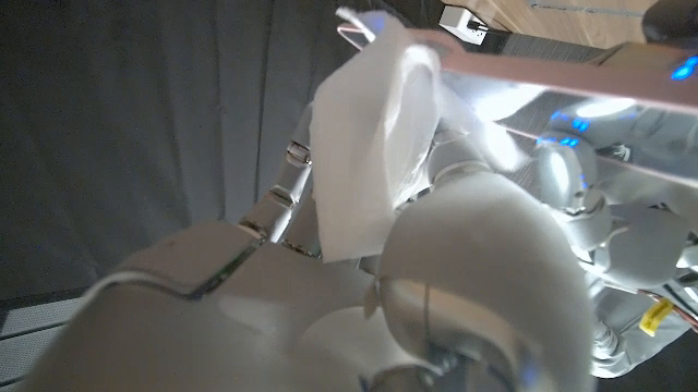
Operator: What depth would a depth sensor at the camera report for point x=572, y=203?
Robot: 10.2cm.
Operator: In this picture, how far from the camera is point x=273, y=141?
Robot: 60.5cm.
Operator: Distance from camera: which is greater, point x=578, y=40 or point x=572, y=218?
Robot: Point x=578, y=40.
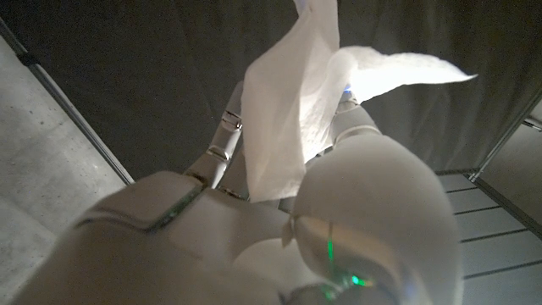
Operator: What depth would a depth sensor at the camera report for point x=487, y=159?
Robot: 81.6cm.
Operator: In this picture, how far from the camera is point x=185, y=144?
Robot: 64.0cm.
Operator: Distance from camera: which is greater, point x=110, y=146 or point x=408, y=19?
Robot: Point x=110, y=146.
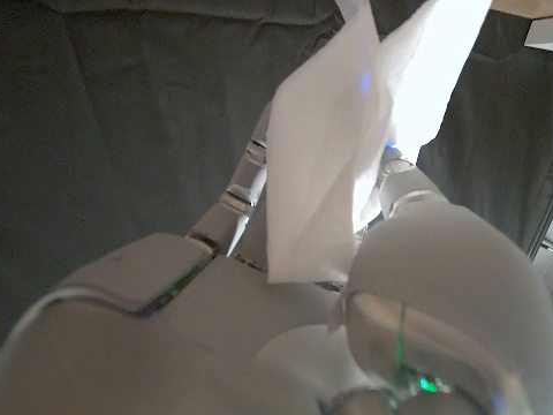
Operator: What depth would a depth sensor at the camera report for point x=43, y=21?
Robot: 39.7cm.
Operator: In this picture, how far from the camera is the napkin at pixel x=334, y=161?
Robot: 8.5cm.
Operator: Distance from camera: which is greater, point x=515, y=59 or point x=92, y=88?
Robot: Point x=515, y=59.
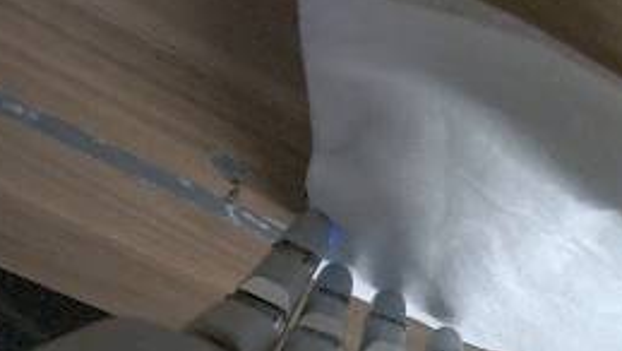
Operator: What depth would a depth sensor at the camera report for point x=503, y=37?
Robot: 10.1cm.
Operator: In this picture, how far from the camera is the white napkin at pixel x=546, y=169?
Robot: 11.2cm.
Operator: Distance from camera: which is greater, point x=315, y=92 or point x=488, y=92?
Robot: Point x=315, y=92.
